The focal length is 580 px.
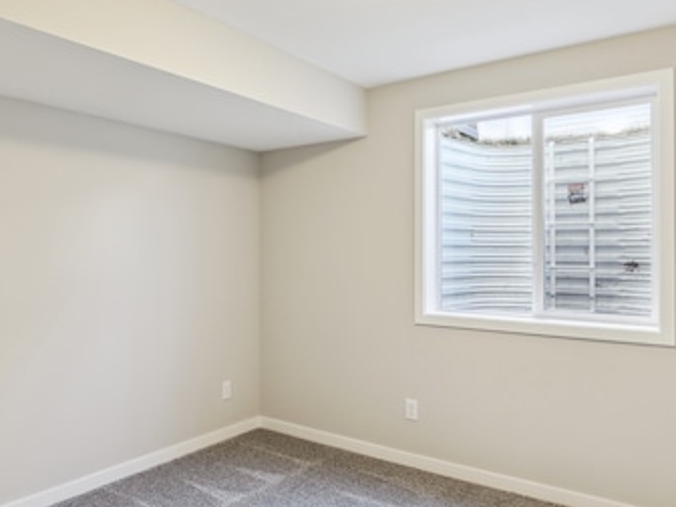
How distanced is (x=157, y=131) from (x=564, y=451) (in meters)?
2.87

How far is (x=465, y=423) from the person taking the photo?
3376 millimetres

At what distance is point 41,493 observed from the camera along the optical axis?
2.78 m

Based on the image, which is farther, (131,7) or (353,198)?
(353,198)

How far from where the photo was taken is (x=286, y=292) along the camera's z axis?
408cm

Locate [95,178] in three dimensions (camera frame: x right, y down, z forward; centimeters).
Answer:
(-134, -42, 307)

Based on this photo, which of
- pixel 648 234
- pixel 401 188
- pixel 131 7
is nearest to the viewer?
pixel 131 7

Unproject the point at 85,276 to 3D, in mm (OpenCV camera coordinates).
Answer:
(-1383, 126, 3029)

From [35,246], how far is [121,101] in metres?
0.85

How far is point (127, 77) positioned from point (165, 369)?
6.03 feet

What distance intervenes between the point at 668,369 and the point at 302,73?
2312mm

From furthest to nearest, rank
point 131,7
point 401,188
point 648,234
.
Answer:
point 401,188, point 648,234, point 131,7

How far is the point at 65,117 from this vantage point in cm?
292

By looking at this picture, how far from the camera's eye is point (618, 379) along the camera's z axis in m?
2.94

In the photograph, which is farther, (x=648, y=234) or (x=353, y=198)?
(x=353, y=198)

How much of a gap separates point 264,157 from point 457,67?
4.95 ft

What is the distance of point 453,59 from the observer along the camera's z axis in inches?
127

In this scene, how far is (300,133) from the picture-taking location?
11.8 ft

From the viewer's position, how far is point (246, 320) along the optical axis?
4.11 m

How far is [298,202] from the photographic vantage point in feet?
13.2

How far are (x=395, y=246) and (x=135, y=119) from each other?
1704 mm

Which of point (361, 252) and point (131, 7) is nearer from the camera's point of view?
point (131, 7)

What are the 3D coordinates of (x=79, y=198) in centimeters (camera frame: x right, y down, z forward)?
(-140, -30, 300)
